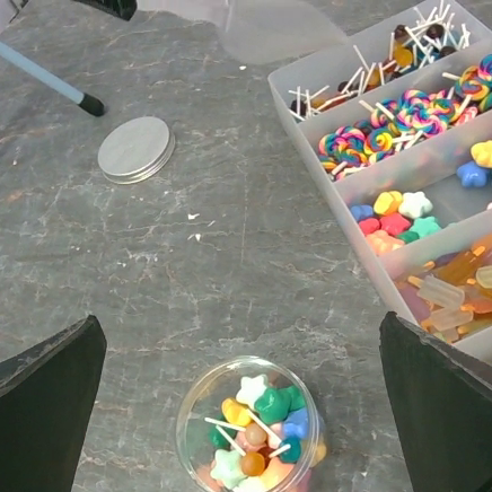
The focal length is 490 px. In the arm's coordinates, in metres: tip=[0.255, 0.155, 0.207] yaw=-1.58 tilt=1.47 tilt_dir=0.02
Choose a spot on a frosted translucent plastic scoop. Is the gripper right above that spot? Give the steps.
Frosted translucent plastic scoop: at (273, 31)
Going straight down, the gripper lands at: (318, 443)
Offset right in the picture: about 0.004 m
Offset up in the picture: about 0.265 m
Picture right, in the arm's axes = (cos(yaw), sin(yaw)) = (cos(-1.58), sin(-1.58)) = (-0.009, -1.000)
Picture up, in the arm's axes = (-sin(yaw), cos(yaw)) = (1.000, -0.009)
Move = offset right * picture right + offset up * picture up = 0.004 * (-0.009, -1.000) + 0.265 * (1.000, -0.009) = (0.265, -0.006) m
Goal = tip + move = (0.255, 0.155) + (0.265, -0.006) = (0.520, 0.149) m
Distance to move = sqrt(0.265^2 + (-0.006)^2) = 0.265 m
Lined up (within 0.02 m)? 0.265 >= 0.02, so no
